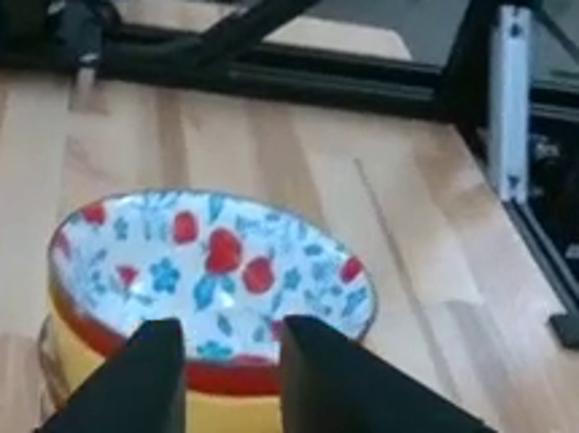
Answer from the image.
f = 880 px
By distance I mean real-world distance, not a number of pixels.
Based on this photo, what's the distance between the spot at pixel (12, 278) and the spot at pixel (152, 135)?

19.2 cm.

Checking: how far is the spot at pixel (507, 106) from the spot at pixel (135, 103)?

28.1 cm.

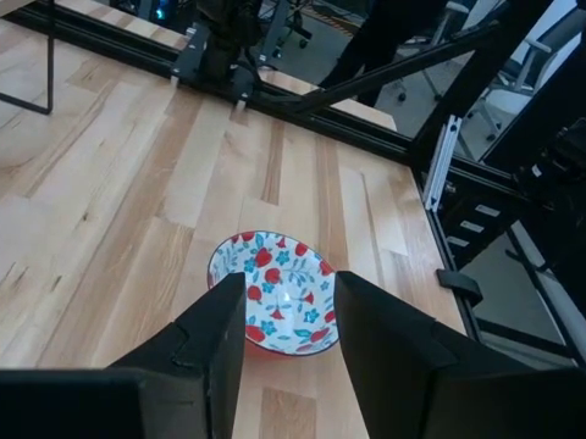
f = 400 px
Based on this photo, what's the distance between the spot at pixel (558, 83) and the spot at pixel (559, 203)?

242.4 cm.

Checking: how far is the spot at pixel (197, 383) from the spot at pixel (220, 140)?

50.8 cm.

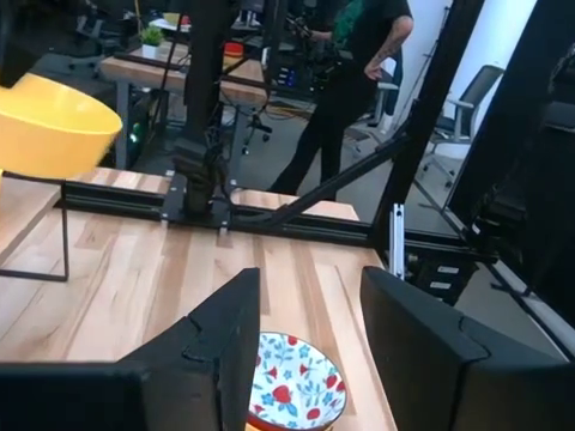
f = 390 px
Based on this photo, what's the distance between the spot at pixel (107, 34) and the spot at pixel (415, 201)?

376.5 cm.

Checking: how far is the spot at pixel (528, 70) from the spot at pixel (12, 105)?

303.0 cm.

